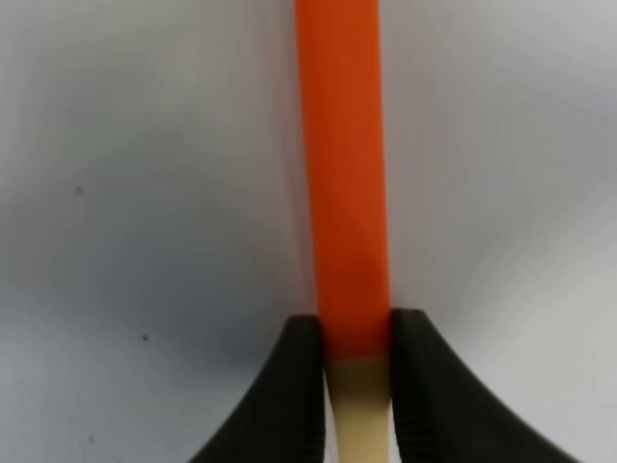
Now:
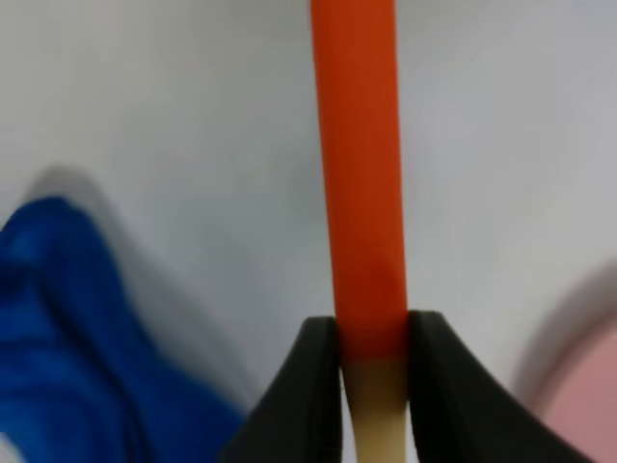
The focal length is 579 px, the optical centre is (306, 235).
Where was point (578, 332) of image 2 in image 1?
out of view
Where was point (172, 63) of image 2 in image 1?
out of view
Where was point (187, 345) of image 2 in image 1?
out of view
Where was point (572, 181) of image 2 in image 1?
out of view
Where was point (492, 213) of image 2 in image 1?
out of view
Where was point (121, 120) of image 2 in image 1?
out of view
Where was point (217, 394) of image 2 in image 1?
out of view
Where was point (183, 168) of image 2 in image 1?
[20, 227]
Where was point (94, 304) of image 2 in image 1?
out of view
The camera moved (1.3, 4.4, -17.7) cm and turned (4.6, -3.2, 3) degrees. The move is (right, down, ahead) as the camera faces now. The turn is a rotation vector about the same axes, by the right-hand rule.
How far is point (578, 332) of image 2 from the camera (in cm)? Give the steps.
In image 1: out of view, so can't triangulate
Depth by eye ≈ 31.8 cm
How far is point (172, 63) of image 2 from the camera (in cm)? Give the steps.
In image 1: out of view, so can't triangulate
Depth by eye ≈ 28.9 cm
